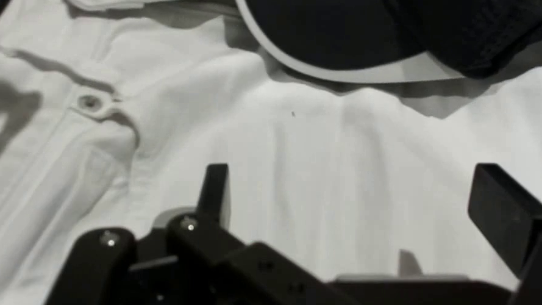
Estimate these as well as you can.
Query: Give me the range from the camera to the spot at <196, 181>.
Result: Depth: 202 millimeters.
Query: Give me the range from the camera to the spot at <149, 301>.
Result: Depth: 115 millimeters.
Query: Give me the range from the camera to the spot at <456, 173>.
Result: Depth: 229 millimeters.
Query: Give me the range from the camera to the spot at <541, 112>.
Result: Depth: 254 millimeters.
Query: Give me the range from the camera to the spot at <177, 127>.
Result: Depth: 213 millimeters.
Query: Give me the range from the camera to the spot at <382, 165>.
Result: Depth: 229 millimeters.
